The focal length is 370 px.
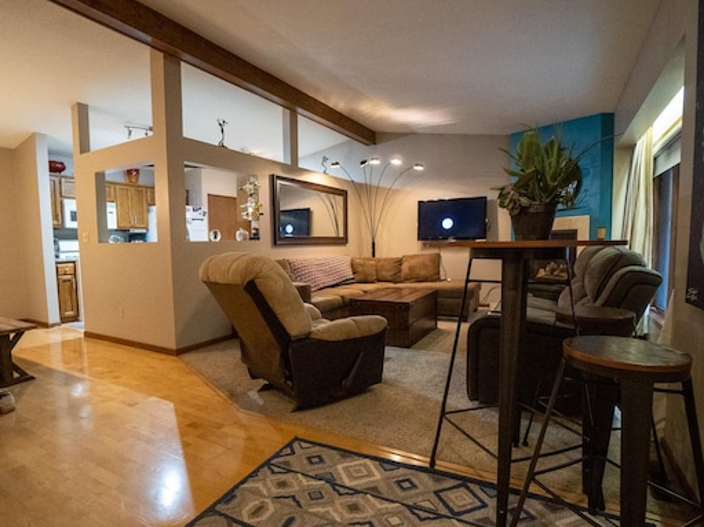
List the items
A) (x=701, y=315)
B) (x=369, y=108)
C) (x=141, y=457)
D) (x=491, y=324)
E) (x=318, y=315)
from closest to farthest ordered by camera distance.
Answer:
1. (x=701, y=315)
2. (x=141, y=457)
3. (x=491, y=324)
4. (x=318, y=315)
5. (x=369, y=108)

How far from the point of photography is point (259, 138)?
5877 millimetres

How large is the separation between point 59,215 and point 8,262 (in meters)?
0.85

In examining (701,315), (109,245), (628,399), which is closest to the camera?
(628,399)

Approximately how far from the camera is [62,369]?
3114 millimetres

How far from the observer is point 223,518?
1.38 m

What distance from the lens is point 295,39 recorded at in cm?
320

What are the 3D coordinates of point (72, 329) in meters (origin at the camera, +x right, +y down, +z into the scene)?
(-3.52, 0.84, 4.63)

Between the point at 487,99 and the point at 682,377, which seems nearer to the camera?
the point at 682,377

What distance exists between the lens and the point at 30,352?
3.59 m

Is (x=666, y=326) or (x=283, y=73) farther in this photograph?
(x=283, y=73)

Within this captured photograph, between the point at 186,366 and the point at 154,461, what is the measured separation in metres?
1.51

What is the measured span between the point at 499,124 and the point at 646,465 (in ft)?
16.3

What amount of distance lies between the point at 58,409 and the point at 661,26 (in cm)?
440

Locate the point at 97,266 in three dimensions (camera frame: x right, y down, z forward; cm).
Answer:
(-275, 3, 399)

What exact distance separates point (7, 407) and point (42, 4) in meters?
2.77

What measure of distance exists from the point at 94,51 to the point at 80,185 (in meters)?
1.45

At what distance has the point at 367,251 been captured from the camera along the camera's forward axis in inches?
266

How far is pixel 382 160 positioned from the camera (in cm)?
642

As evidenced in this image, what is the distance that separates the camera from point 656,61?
2.42 meters

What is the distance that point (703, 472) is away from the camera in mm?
1010

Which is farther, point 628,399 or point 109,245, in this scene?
point 109,245

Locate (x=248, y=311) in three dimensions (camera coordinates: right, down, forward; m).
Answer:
(-0.61, 0.28, 2.18)
